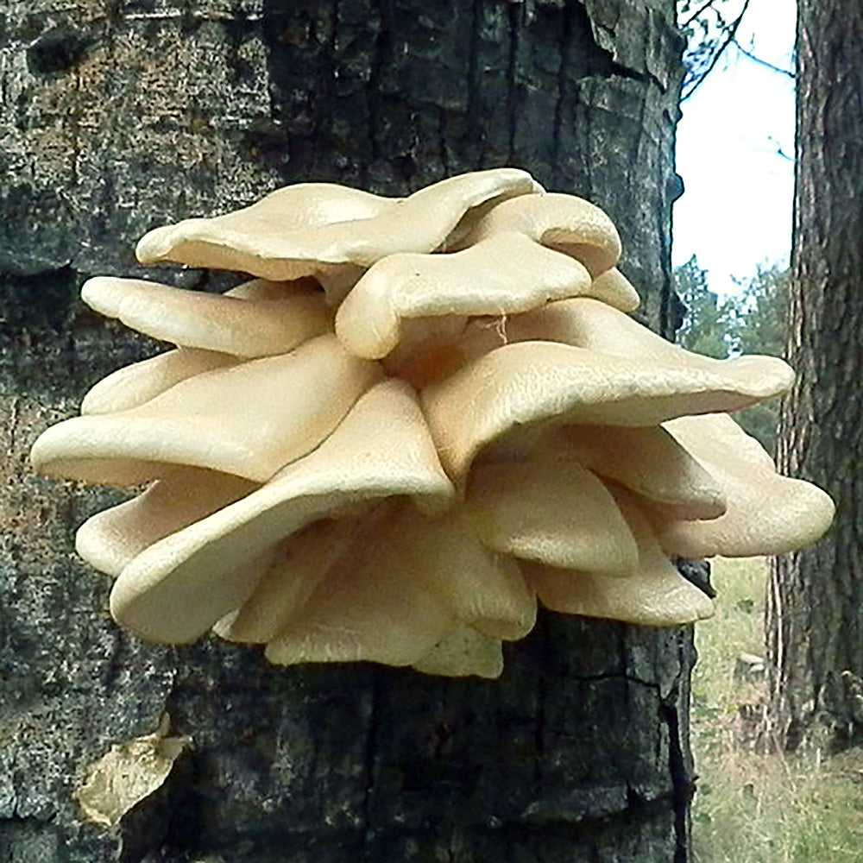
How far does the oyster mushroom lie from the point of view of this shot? 64.2 centimetres
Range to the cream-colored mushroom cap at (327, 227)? 68.5 centimetres
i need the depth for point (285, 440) 65.4 centimetres
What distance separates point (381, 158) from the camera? 78.1 centimetres
